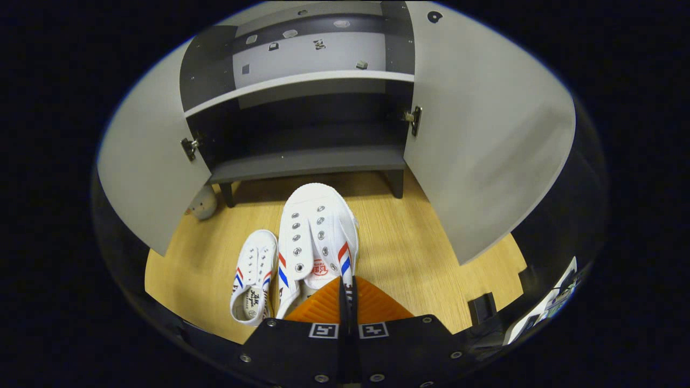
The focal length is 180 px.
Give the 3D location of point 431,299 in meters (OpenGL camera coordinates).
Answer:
(0.171, -0.230, -0.254)

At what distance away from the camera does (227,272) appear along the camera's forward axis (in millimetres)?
298

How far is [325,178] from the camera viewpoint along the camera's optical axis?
54.4 centimetres

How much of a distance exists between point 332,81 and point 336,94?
6.5cm

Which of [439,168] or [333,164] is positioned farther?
[333,164]

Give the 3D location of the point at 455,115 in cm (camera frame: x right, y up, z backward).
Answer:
(15.1, 12.8, -17.4)

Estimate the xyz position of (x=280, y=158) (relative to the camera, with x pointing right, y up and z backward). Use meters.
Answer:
(-0.164, 0.113, -0.399)

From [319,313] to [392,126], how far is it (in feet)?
1.981

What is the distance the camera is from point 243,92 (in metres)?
0.235

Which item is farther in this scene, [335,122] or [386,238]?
[335,122]

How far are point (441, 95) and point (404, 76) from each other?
0.325 ft

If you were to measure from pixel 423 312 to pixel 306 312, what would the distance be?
0.289 meters

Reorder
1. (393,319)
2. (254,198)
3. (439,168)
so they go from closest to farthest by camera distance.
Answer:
(393,319), (439,168), (254,198)

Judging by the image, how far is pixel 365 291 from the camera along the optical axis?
105 mm

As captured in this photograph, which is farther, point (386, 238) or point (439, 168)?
point (386, 238)

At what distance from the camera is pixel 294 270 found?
0.434 ft

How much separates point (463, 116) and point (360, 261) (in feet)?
1.133

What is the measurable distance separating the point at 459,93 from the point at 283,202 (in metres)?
0.489

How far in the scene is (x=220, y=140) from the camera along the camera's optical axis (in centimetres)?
42.2

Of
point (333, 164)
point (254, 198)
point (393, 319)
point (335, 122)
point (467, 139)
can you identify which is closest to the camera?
point (393, 319)

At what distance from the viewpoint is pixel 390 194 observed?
483 millimetres

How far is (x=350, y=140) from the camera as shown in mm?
461

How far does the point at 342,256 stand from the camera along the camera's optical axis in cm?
13.5
